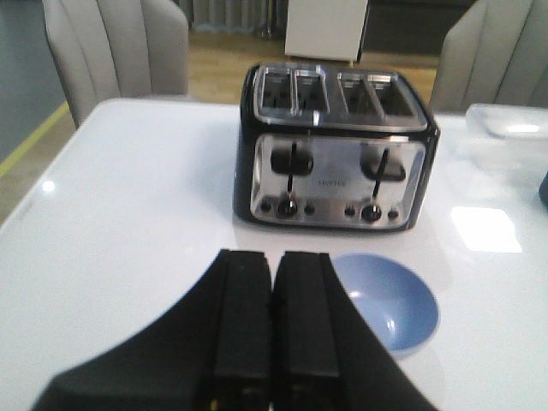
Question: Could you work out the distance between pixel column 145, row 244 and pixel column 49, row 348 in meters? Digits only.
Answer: 0.168

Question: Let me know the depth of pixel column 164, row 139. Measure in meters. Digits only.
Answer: 0.794

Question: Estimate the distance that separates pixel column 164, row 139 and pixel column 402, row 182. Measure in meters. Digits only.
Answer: 0.455

